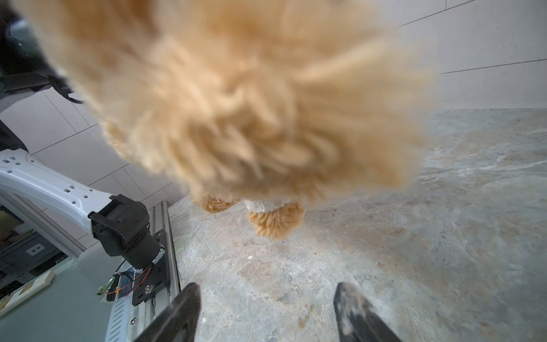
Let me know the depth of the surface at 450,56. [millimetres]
About 452 millimetres
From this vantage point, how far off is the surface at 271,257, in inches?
About 13.2 inches
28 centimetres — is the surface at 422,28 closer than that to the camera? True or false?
False
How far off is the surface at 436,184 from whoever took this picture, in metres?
About 0.320 metres
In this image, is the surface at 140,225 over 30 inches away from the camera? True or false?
False
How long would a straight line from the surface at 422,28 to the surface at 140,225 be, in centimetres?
About 77.6 centimetres
